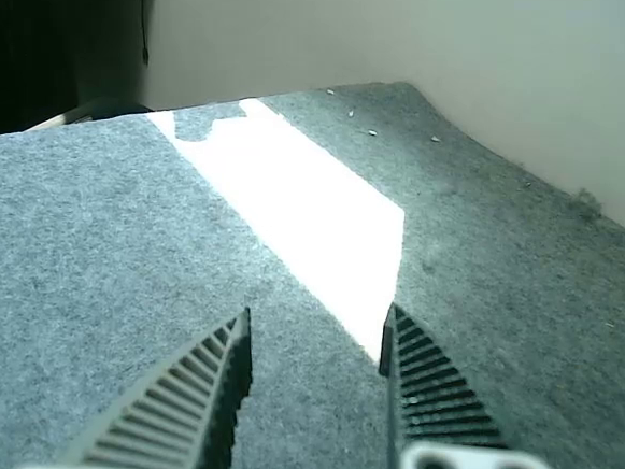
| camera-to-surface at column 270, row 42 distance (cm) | 79 |
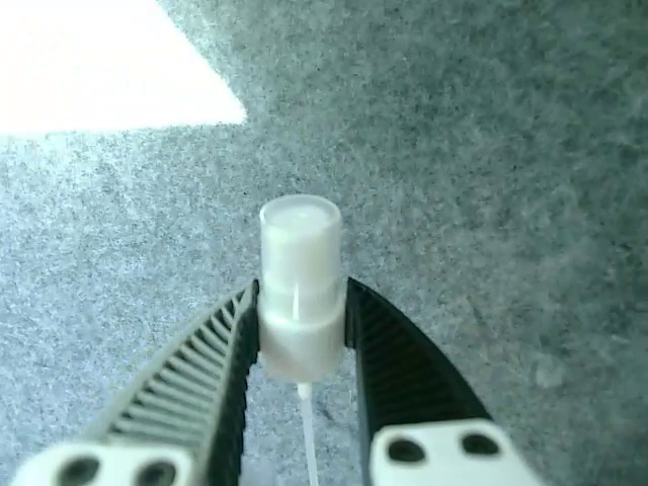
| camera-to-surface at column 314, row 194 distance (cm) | 22 |
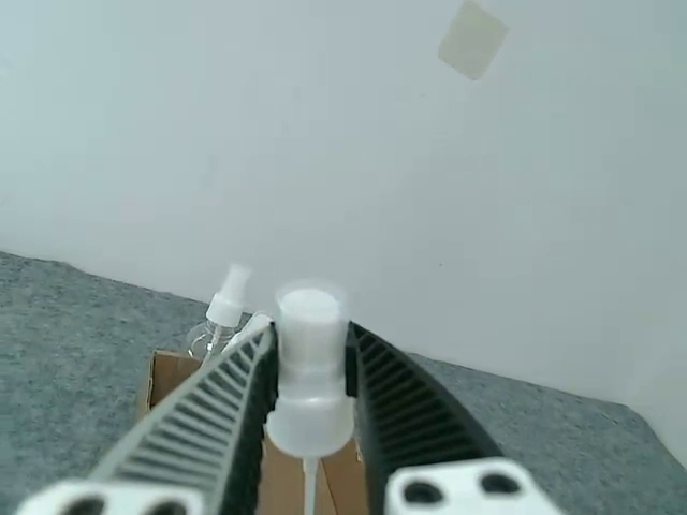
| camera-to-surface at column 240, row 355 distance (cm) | 11 |
